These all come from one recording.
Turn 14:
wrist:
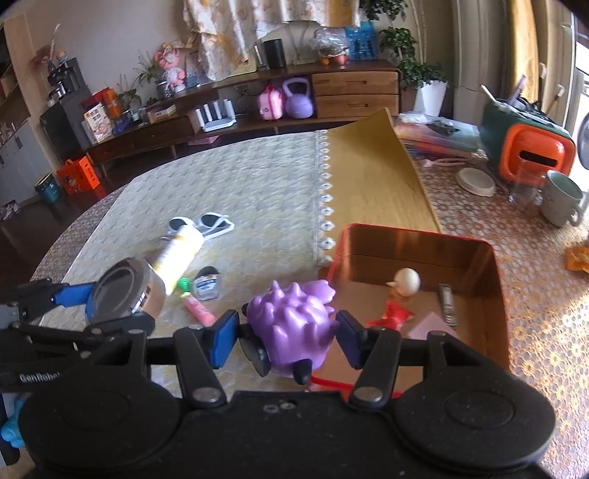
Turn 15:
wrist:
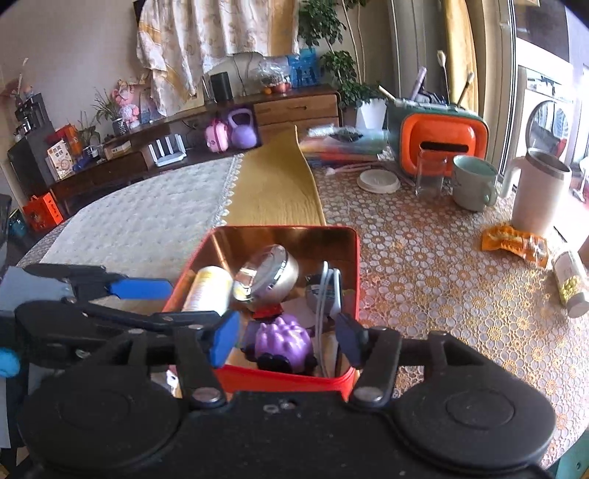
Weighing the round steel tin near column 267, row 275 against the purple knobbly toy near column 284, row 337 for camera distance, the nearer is the purple knobbly toy.
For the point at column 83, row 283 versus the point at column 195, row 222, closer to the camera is the point at column 83, row 283.
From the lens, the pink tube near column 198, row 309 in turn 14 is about 32.0 cm away.
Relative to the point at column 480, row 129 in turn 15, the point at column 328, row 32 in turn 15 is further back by 87.1 cm.
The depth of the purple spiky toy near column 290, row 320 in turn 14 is 11.6 cm.
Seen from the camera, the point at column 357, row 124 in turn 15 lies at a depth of 153.7 cm.
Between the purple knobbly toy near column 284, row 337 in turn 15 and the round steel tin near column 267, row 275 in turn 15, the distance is 7.7 cm.
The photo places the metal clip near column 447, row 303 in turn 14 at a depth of 26.6 cm.
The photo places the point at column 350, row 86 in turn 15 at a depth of 141.6 cm.
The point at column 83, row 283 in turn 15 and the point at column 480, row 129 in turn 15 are 60.3 cm apart.
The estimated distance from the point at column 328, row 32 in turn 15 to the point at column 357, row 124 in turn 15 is 63.2 cm.
